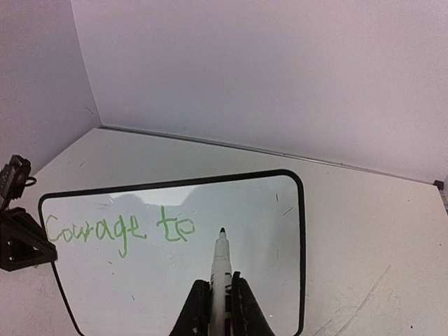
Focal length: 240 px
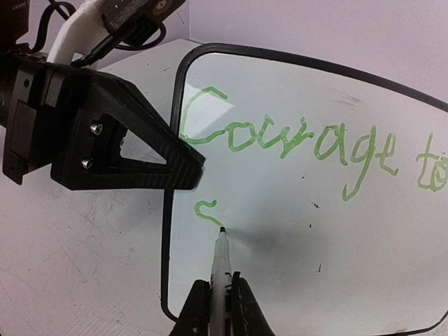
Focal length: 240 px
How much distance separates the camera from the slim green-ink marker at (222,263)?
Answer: It's about 10.6 centimetres away.
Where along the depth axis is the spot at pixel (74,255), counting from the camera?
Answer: 22.7 centimetres.
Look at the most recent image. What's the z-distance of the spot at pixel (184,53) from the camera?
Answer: The spot at pixel (184,53) sits about 61.2 centimetres away.
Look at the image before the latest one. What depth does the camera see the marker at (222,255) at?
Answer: 11.5 centimetres from the camera.
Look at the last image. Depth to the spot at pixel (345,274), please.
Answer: About 14.1 centimetres from the camera.
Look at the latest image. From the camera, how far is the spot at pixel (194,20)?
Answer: 67.0 centimetres from the camera.
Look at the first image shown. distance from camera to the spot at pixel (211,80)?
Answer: Maybe 57.9 centimetres.
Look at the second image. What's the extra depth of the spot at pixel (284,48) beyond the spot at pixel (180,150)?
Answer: Around 41.5 centimetres, I think.
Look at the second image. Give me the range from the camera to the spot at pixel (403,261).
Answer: The depth is 13.2 centimetres.
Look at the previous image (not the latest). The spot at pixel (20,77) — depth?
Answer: Estimated at 50.8 centimetres.
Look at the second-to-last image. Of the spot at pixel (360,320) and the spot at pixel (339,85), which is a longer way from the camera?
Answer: The spot at pixel (339,85) is the farther one.
